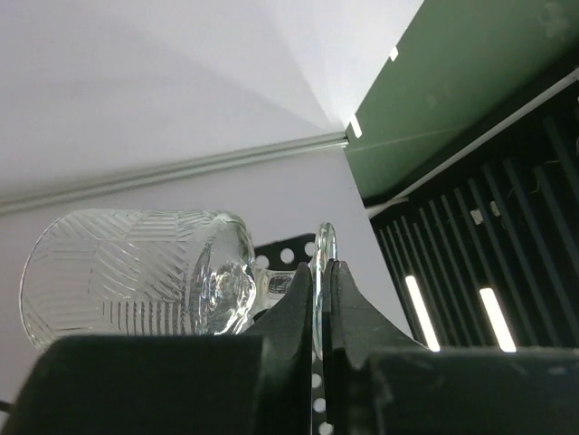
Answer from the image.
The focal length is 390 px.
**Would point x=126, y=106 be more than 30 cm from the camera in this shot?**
Yep.

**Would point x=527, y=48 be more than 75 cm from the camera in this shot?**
Yep.

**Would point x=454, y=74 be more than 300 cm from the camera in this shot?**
Nope.

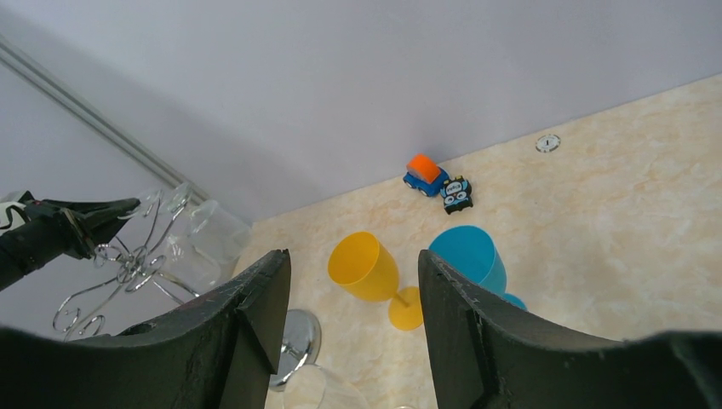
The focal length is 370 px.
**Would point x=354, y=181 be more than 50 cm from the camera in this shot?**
Yep.

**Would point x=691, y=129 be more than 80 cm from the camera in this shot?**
Nope.

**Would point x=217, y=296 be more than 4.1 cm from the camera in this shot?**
Yep.

